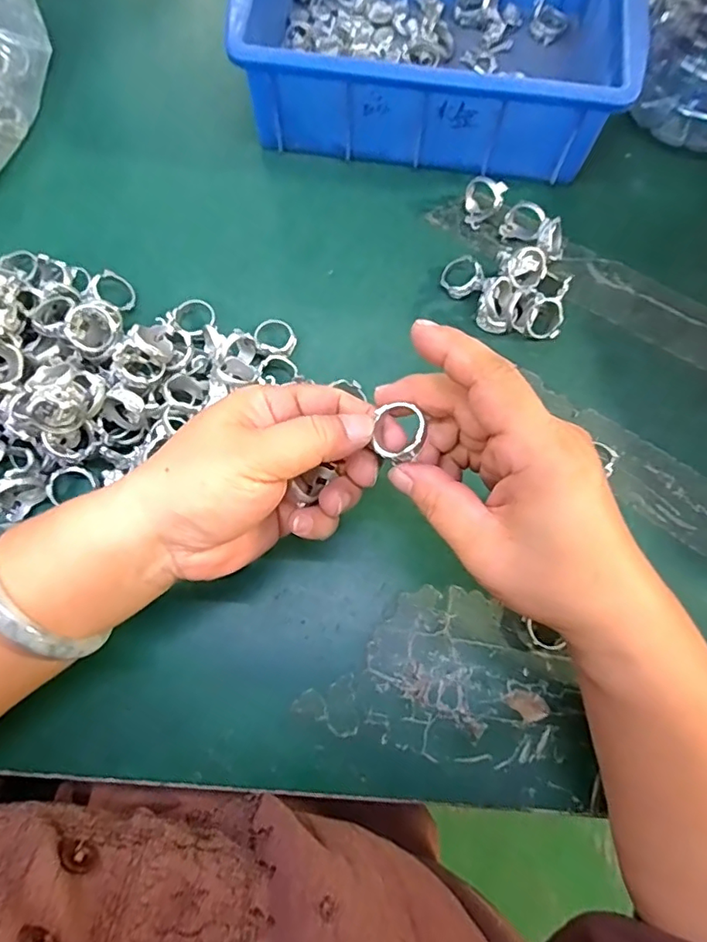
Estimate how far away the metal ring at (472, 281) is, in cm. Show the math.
Opposite edges: (439, 277), (485, 277)
Physical size ≈ 2.9 cm
Size in pixels = 485 - 439 = 46 px
Focal length ≈ 550 px
Depth = focal length × physical size / size in pixels = 550 × 2.9 / 46 = 34.7 cm
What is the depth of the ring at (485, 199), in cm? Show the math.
Opposite edges: (477, 176), (477, 229)
Physical size ≈ 3.6 cm
Size in pixels = 229 - 176 = 53 px
Depth = focal length × physical size / size in pixels = 550 × 3.6 / 53 = 37.4 cm
